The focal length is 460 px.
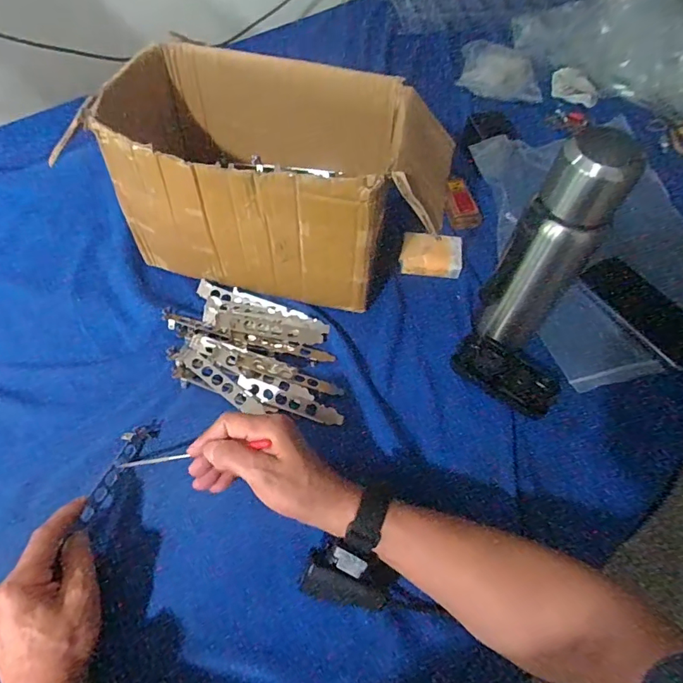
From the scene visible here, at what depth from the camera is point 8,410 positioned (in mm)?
485

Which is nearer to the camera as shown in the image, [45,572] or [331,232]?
[45,572]

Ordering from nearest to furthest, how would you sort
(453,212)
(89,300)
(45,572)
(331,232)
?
(45,572), (331,232), (89,300), (453,212)

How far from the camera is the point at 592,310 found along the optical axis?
0.580 m

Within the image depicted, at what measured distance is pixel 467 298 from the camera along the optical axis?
1.868 ft

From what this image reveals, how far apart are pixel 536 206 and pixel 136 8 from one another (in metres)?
1.134

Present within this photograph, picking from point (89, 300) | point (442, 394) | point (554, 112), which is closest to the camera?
point (442, 394)

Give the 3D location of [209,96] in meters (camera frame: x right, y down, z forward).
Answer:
(-0.164, -0.303, 0.568)

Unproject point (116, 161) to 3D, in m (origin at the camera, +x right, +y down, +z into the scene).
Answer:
(-0.219, -0.175, 0.445)

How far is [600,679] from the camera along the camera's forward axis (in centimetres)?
32.6

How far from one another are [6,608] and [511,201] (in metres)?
0.665

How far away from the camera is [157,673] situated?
36.2 centimetres

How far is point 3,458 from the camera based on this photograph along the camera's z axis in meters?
0.457

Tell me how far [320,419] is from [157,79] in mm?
434

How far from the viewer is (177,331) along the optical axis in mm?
528

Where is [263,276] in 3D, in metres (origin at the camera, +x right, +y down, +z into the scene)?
(-0.090, -0.075, 0.529)

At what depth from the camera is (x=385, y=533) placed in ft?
1.232

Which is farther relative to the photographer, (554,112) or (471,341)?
(554,112)

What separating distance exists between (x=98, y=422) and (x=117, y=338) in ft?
0.336

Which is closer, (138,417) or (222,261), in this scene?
(138,417)

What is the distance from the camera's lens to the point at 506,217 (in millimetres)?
619

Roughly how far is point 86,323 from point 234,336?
18.1 centimetres

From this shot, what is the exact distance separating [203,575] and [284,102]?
52.7cm
